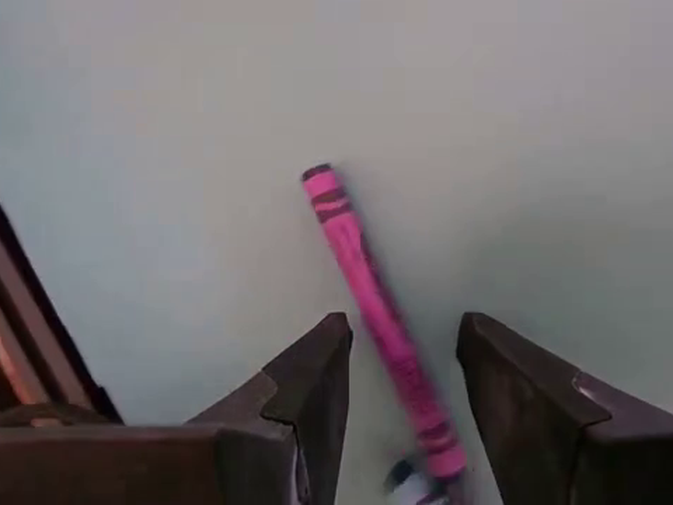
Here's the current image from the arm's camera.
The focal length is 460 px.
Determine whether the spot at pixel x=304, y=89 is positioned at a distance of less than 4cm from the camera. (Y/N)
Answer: N
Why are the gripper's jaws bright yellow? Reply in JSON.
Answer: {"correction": "The gripper's jaws are not bright yellow; they are dark."}
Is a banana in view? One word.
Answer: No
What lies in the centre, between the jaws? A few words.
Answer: A pink crayon
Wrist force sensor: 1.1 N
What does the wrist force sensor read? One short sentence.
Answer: The wrist force sensor reads 1.1 N.
